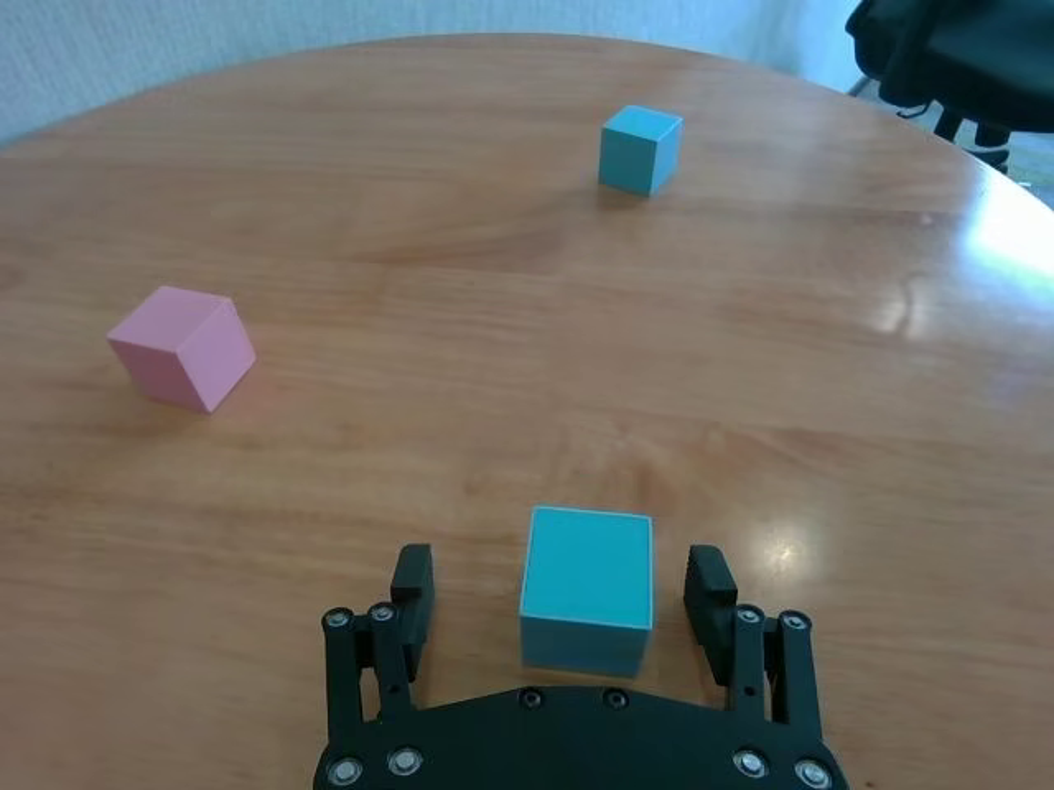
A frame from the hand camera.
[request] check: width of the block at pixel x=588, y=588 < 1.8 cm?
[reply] No.
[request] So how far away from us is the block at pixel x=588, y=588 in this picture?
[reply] 14.8 cm.
